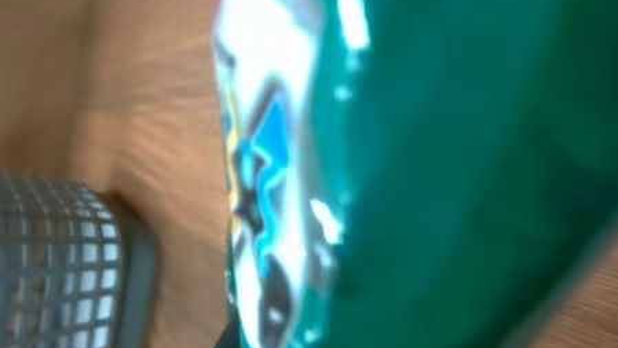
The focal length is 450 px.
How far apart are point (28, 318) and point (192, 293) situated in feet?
0.521

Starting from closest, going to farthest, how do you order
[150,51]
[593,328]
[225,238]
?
1. [593,328]
2. [225,238]
3. [150,51]

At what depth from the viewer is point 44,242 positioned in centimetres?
41.8

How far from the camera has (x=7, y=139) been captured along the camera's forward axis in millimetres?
747

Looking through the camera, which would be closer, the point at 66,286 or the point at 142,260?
the point at 66,286

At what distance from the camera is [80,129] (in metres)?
0.731

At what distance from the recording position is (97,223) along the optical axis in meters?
0.462

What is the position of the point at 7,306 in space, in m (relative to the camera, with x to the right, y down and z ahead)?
(-0.280, 0.123, 0.402)

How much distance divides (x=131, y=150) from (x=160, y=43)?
14.4cm

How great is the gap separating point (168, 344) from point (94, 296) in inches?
3.69

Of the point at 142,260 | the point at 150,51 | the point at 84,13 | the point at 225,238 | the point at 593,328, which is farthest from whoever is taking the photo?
the point at 84,13

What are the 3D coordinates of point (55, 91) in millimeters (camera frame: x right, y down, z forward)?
(-466, -152, 784)

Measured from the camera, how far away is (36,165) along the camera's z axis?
0.779 meters

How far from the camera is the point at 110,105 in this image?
2.064 feet

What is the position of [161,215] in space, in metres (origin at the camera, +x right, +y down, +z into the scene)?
(-0.164, 0.045, 0.490)

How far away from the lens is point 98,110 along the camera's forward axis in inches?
26.36

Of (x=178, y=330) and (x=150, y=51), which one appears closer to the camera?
(x=178, y=330)

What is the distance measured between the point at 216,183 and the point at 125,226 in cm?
15.3

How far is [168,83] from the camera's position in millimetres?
496

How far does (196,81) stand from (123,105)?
0.200m

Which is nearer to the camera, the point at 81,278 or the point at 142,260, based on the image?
the point at 81,278

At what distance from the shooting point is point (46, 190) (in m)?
0.476

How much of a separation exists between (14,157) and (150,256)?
44.7cm
